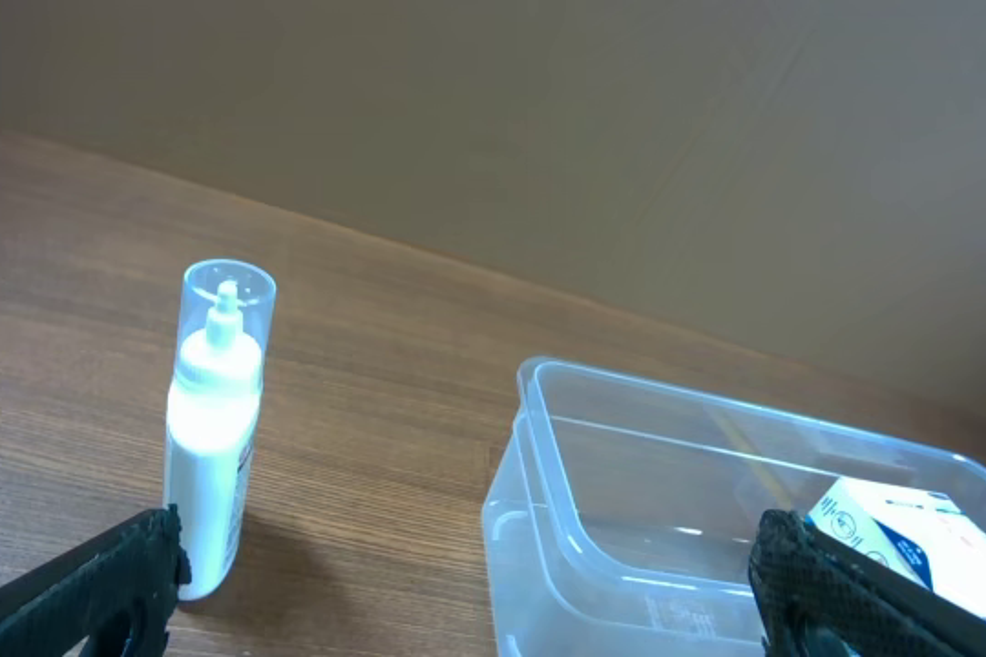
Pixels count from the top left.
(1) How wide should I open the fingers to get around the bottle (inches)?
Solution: The real-world width of the bottle is close to 1.1 inches.
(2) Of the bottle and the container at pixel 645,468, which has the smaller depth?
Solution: Between the bottle and the container at pixel 645,468, the one more in the foreground is the bottle.
